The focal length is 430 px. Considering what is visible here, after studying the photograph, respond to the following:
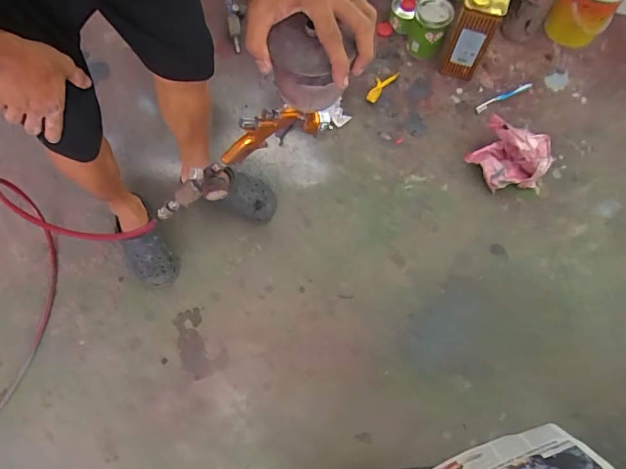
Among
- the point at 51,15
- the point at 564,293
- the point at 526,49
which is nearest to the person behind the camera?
the point at 51,15

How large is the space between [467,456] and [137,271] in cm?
84.4

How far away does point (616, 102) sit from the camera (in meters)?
1.296

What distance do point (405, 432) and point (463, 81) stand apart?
105.2 centimetres

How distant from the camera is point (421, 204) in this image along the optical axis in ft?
3.910

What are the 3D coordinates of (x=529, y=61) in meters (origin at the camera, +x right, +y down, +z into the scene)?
(0.713, -0.572, 1.403)

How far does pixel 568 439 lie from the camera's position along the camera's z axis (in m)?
0.619

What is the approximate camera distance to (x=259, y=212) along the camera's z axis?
113.6 cm

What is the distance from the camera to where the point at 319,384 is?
1.043m

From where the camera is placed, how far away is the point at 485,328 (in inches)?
41.85

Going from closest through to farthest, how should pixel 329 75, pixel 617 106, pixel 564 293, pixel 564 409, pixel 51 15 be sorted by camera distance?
1. pixel 329 75
2. pixel 51 15
3. pixel 564 409
4. pixel 564 293
5. pixel 617 106

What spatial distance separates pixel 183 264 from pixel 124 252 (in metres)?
0.155

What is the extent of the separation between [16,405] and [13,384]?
5.1cm

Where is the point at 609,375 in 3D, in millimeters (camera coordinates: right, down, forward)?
(731, 347, 1050)

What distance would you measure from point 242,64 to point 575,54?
112.2 centimetres

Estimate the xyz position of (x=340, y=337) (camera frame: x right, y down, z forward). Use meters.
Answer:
(0.070, 0.259, 1.065)

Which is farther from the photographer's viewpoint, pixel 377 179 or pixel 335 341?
pixel 377 179

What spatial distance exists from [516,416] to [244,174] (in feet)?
2.963

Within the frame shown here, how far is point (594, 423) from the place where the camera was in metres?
0.965

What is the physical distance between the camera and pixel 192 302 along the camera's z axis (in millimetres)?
1101

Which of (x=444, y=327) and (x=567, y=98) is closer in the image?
(x=444, y=327)

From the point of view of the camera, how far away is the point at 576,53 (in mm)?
1444

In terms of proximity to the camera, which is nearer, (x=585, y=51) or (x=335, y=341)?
(x=335, y=341)
